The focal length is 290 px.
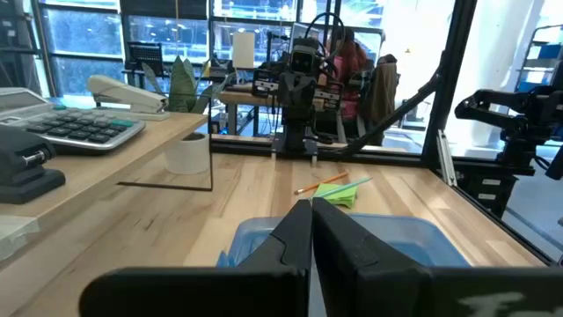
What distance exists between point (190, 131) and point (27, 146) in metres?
0.238

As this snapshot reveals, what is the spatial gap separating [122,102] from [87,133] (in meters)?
0.174

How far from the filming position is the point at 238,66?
7.124 feet

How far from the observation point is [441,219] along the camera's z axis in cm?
52.1

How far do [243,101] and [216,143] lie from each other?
1.224m

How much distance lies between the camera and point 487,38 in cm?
374.1

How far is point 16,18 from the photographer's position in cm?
347.7

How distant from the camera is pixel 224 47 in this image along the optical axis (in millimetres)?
3755

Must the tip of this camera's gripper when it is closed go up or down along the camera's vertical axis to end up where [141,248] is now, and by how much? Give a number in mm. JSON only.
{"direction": "down", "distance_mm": 98}

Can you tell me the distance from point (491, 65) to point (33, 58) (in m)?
6.103

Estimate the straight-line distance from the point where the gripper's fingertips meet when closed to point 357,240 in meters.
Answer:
0.040

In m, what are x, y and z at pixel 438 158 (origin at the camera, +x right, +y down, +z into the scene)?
(0.415, -0.010, 0.762)

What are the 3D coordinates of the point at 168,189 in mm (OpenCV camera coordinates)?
(-225, 55, 552)

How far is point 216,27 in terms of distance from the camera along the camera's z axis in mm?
3702

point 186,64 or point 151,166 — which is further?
point 151,166

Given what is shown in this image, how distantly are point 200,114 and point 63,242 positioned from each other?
27.1cm

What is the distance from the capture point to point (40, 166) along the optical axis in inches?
8.01

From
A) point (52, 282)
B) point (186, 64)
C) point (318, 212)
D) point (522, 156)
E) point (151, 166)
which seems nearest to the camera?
point (318, 212)

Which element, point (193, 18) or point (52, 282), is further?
point (193, 18)

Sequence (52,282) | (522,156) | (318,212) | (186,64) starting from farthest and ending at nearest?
(522,156) → (186,64) → (52,282) → (318,212)

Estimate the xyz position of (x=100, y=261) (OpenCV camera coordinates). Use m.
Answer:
(-0.227, 0.124, 0.348)

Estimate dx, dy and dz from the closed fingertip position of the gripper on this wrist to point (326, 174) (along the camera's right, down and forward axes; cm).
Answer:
(9.3, 1.3, 58.4)

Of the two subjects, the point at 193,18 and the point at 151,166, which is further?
the point at 193,18

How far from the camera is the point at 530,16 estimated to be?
3557mm

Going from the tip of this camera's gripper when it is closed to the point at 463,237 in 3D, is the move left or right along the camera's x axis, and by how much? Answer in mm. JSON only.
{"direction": "right", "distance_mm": 288}

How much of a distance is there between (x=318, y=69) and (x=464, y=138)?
418.7cm

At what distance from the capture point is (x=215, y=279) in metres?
0.035
